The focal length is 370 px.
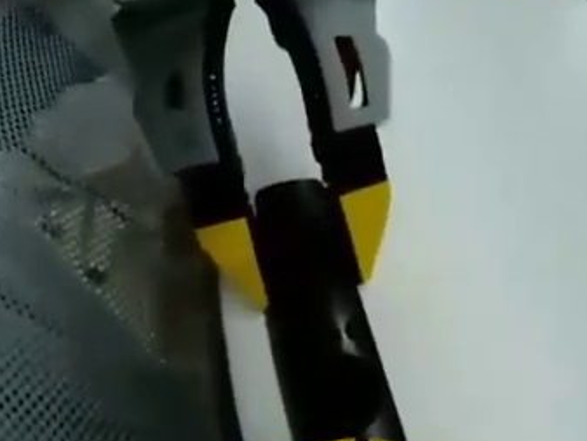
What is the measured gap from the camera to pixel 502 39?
0.297 meters

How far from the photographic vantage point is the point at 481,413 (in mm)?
123

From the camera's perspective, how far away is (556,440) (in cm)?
10.7

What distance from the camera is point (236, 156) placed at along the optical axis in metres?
0.140

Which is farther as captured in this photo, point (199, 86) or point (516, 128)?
point (516, 128)

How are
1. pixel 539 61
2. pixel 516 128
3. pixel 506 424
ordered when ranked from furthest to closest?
pixel 539 61 → pixel 516 128 → pixel 506 424

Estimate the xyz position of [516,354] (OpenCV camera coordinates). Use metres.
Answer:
(0.098, 0.059, 0.134)

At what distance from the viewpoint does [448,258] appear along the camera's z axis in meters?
0.167

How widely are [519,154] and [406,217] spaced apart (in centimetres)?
9.7

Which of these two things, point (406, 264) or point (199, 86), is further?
point (406, 264)

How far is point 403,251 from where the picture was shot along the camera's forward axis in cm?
17.3

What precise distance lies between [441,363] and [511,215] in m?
0.095

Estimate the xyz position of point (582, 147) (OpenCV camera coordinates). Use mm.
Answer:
(203, -60, 202)

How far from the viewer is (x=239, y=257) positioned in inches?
5.70

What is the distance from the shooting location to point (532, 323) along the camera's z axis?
0.141 meters

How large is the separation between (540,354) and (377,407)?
83mm

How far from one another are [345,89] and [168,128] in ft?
0.210

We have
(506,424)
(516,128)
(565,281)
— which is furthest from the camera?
(516,128)

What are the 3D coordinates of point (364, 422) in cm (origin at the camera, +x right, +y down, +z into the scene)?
(2.4, 7.3, 11.7)

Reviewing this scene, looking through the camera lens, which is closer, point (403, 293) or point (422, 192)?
point (403, 293)

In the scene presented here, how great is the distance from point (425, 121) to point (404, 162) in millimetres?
44

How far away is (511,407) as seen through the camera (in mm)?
121

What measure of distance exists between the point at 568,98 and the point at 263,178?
26.0 centimetres
